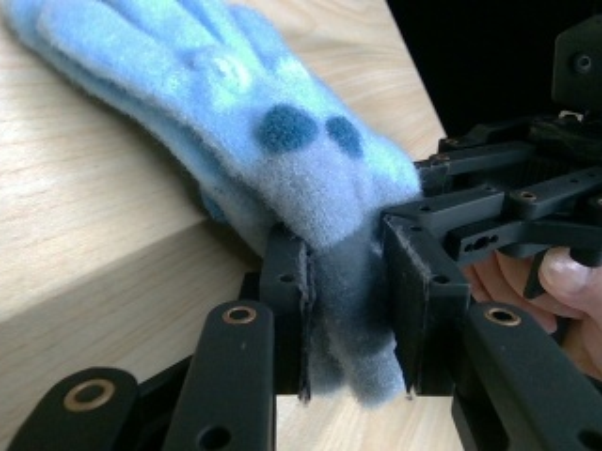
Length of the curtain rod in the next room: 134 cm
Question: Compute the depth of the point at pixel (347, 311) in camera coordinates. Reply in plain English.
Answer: Somewhere near 3.3in.

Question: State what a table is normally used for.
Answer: Putting things on, eating or working at.

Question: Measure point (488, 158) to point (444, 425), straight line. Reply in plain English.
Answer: Roughly 4.8in in a straight line.

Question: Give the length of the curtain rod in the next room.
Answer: 134 cm

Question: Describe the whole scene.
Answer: A black mechanical gripper is pinching a fuzzy light blue fabric item with darker blue spots, which looks like a glove. The item rests on a pale wood-grain surface with shadows across it. Part of a person's hand shows at the right, and the upper right corner is dark.

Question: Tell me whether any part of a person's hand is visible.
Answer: Yes, at the right edge.

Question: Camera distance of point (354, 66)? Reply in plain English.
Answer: Roughly 10.0in from the viewpoint.

